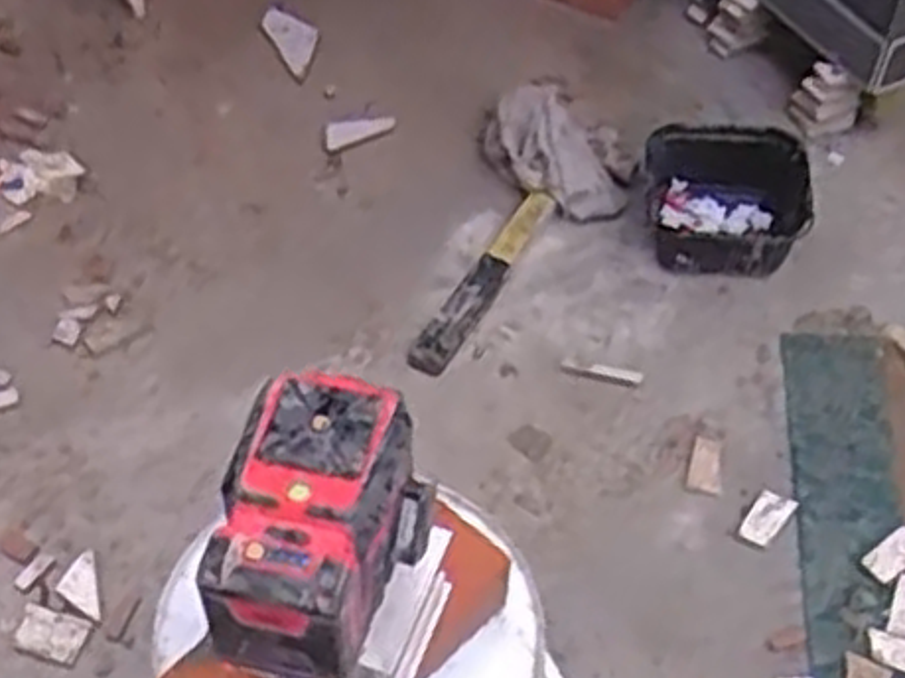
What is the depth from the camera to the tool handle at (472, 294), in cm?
139.2
